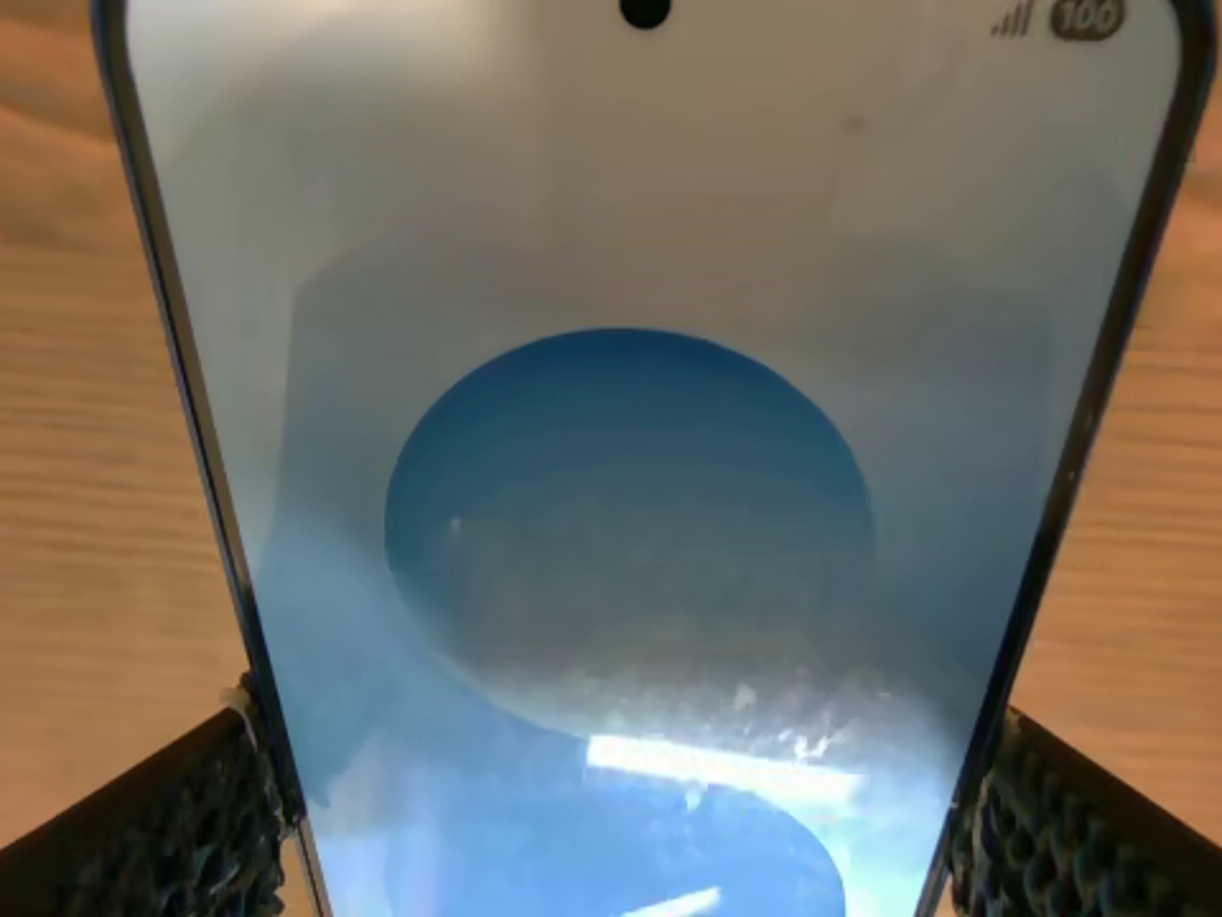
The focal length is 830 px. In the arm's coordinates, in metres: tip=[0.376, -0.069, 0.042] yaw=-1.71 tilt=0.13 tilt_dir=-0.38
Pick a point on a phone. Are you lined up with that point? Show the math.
Phone: pixel (653, 666)
Spot straight below the gripper: (624, 752)
Offset right in the image ~ 0.003 m
Offset up in the image ~ 0.018 m
Image right, in the arm's axes = (cos(yaw), sin(yaw)) = (cos(-1.71), sin(-1.71)) = (-0.139, -0.990)
Image up, in the arm's axes = (-sin(yaw), cos(yaw)) = (0.990, -0.139)
Move = offset right * image right + offset up * image up = 0.003 * (-0.139, -0.990) + 0.018 * (0.990, -0.139) = (0.017, -0.005) m
Goal = tip + move = (0.376, -0.069) + (0.017, -0.005) = (0.393, -0.074) m
Distance to move = sqrt(0.017**2 + (-0.005)**2) = 0.018 m
Lined up (within 0.02 m)? 0.018 < 0.02, so yes
